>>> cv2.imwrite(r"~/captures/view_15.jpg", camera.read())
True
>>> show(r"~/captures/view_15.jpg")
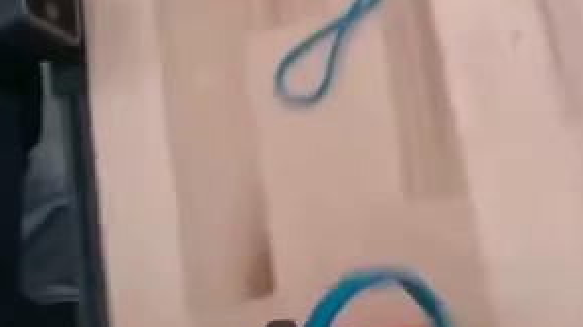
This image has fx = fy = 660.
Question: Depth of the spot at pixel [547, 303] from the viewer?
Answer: ~0.274 metres

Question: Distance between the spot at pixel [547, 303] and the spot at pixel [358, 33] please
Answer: ~0.150 metres

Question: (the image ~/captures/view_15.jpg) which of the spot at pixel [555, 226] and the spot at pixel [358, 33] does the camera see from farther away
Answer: the spot at pixel [358, 33]

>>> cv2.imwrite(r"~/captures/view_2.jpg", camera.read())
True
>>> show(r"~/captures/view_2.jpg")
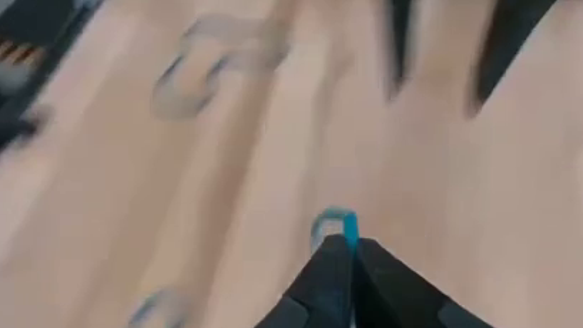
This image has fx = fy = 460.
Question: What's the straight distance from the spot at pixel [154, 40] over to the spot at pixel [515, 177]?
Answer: ~0.316 metres

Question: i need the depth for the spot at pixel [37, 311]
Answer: ~0.277 metres

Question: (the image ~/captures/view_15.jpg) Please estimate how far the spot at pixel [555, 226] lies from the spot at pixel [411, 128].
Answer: ~0.075 metres

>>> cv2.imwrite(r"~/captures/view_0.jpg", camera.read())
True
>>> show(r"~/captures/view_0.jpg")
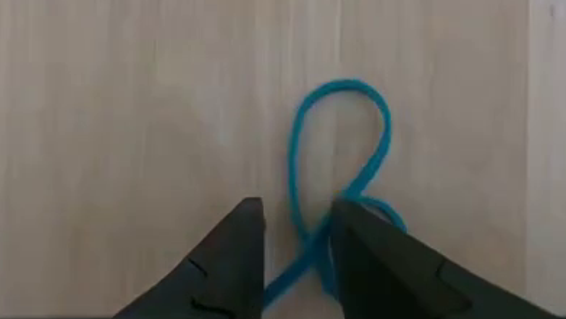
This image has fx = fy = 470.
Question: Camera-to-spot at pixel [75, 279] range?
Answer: ~0.111 metres

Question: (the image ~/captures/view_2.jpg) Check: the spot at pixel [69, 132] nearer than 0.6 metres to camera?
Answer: yes

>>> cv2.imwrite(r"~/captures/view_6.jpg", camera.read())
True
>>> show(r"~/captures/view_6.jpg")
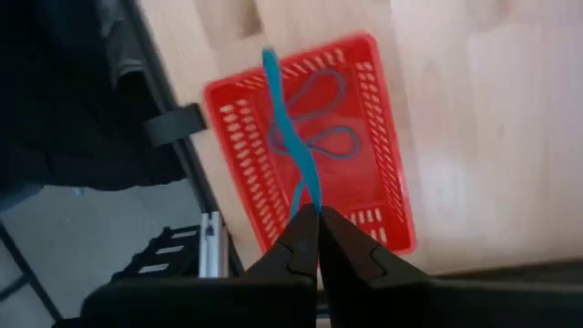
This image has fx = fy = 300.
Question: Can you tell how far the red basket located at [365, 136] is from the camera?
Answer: ~0.240 metres

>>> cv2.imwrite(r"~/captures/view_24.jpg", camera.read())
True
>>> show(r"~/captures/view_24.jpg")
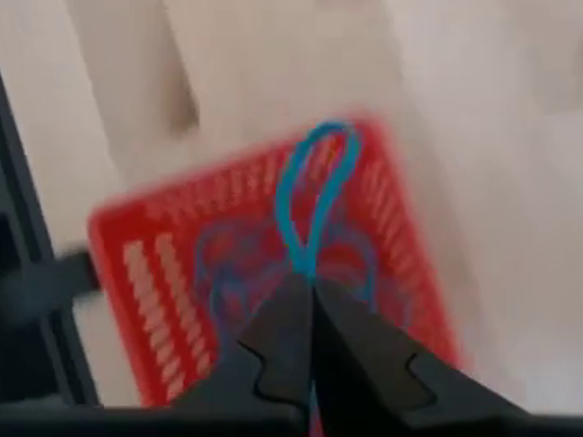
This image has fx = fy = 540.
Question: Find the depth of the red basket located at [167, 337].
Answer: ~0.218 metres

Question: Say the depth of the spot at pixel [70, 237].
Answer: ~0.258 metres

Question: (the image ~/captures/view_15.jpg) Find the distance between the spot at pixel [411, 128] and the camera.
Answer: ~0.307 metres

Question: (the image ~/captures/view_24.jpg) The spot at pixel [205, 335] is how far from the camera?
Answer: ~0.244 metres

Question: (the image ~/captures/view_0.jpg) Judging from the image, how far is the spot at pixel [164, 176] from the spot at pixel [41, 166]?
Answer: ~0.030 metres

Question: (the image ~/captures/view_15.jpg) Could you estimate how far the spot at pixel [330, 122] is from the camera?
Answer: ~0.319 metres

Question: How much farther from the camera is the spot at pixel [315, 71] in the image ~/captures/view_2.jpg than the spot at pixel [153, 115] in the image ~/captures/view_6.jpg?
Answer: 0.120 metres

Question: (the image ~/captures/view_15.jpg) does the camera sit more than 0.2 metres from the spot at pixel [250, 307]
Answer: yes

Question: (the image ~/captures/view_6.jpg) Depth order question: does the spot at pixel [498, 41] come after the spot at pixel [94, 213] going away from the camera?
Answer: no

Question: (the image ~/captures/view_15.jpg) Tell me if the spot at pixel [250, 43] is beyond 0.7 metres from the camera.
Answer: no

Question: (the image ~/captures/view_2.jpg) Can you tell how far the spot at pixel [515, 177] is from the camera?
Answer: ~0.322 metres

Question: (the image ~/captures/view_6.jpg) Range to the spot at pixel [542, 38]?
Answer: ~0.202 metres

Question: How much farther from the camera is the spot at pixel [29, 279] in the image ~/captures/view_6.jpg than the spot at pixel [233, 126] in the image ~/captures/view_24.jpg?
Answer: 1.212 metres

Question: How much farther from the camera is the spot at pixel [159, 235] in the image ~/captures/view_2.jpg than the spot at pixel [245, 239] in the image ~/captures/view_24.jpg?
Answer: 0.059 metres

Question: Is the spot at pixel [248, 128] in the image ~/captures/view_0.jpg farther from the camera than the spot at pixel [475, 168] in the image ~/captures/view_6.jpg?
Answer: no

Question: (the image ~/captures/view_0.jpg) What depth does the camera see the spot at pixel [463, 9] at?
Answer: ~0.118 metres

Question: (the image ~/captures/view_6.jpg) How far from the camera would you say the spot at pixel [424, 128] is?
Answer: ~0.233 metres

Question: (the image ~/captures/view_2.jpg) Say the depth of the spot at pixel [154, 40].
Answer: ~0.412 metres

